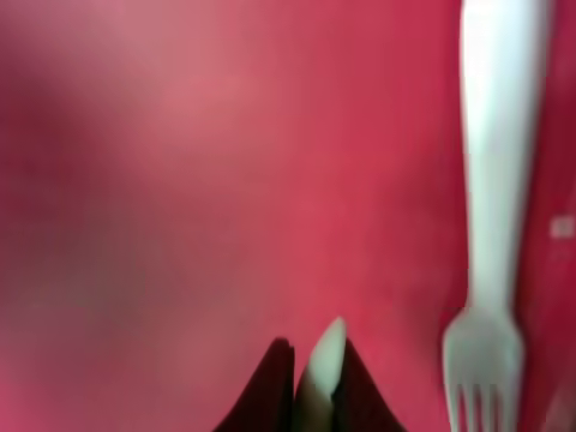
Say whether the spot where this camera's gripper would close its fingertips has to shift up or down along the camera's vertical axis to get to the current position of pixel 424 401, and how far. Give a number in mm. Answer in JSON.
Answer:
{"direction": "down", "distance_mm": 33}

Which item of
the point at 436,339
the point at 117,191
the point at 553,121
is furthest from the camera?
the point at 117,191

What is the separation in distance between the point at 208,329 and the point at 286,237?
0.172 ft

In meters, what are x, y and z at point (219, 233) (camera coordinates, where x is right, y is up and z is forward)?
(-0.025, -0.006, 0.144)

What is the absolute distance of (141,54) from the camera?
0.134 metres

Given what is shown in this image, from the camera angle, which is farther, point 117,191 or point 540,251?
point 117,191

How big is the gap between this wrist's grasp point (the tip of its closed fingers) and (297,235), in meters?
0.049

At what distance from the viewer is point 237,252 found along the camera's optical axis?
0.472 feet

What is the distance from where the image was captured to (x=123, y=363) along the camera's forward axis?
0.173 metres

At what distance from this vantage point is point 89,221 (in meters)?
0.158

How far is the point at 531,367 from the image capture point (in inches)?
4.85

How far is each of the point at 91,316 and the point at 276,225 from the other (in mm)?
96

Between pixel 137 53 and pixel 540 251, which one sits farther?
pixel 137 53

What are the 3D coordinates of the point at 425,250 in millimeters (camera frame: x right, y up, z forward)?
(45, -11, 124)

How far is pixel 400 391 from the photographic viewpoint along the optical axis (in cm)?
14.0

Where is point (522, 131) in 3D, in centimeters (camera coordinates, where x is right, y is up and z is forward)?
(6.4, 2.3, 10.2)

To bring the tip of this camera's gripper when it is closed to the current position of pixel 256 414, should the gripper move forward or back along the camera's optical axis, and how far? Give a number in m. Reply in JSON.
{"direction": "back", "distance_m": 0.035}

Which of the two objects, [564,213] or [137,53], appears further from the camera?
[137,53]

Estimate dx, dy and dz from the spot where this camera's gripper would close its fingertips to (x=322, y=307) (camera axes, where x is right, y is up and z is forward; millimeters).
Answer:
(7, 2, 45)

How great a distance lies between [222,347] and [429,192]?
99 millimetres

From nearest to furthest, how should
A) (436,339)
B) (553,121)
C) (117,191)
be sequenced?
(553,121)
(436,339)
(117,191)

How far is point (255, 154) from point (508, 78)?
78mm

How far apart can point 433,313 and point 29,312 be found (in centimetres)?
17.3

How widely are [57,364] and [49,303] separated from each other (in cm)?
3.1

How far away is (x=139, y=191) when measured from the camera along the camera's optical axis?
0.148 metres

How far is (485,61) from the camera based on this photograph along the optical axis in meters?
0.100

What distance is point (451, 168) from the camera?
0.115 meters
